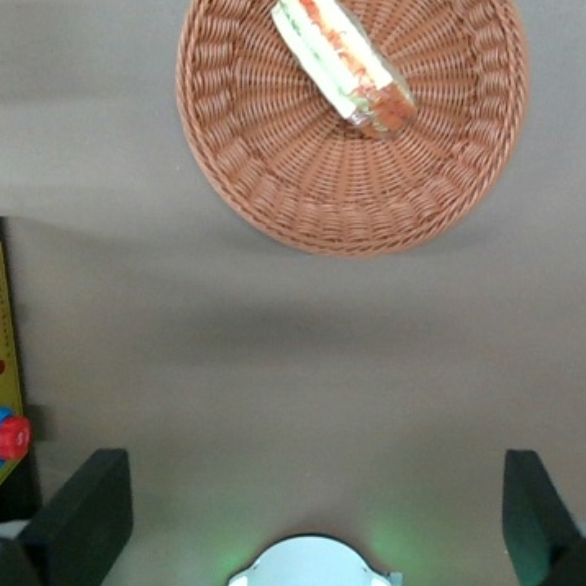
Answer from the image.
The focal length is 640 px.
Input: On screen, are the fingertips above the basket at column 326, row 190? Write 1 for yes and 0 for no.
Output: 0
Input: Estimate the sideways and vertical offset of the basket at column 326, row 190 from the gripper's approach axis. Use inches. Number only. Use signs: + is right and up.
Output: -1.0, 1.6
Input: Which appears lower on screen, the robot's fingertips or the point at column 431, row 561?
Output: the point at column 431, row 561
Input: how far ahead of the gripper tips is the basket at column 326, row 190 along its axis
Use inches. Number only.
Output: 17.5
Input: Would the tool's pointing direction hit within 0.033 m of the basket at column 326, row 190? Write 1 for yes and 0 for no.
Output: 0
